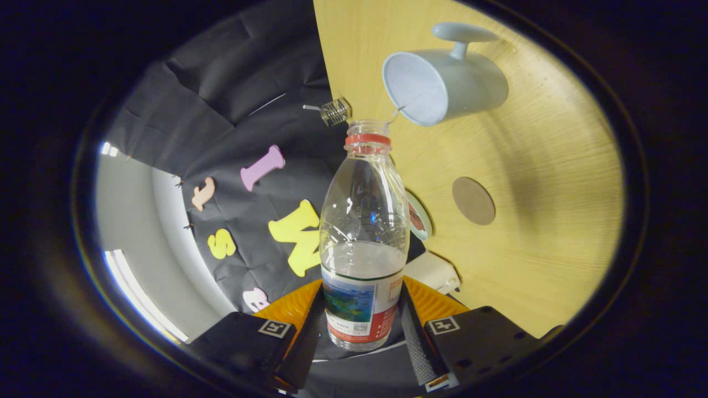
Query: How far apart are the black booth wall at (x=249, y=110) and the round brown coaster at (x=473, y=200) in real space, point to point? Roughly is fine. Say it as you would aloud.
Result: One hundred seventeen centimetres
Query: How far apart are the white box at (x=434, y=272) and the surface at (x=253, y=221) in real space, point to point? Roughly is fine. Say it as you would aloud.
Result: Eighty-seven centimetres
Query: How far apart are the surface at (x=500, y=167) and the surface at (x=356, y=244) in real space, point to point? Roughly is fine. Say it as you would aloud.
Result: Thirty centimetres
Query: How far apart are the surface at (x=218, y=164) and the surface at (x=280, y=111) in real space, point to point? Roughly is fine. Say it as you would aloud.
Result: Fifty-three centimetres
Query: How far apart are the surface at (x=296, y=93) and the surface at (x=497, y=264) in real space, point to point? Roughly is fine. Say it as you would aloud.
Result: One hundred twenty-six centimetres
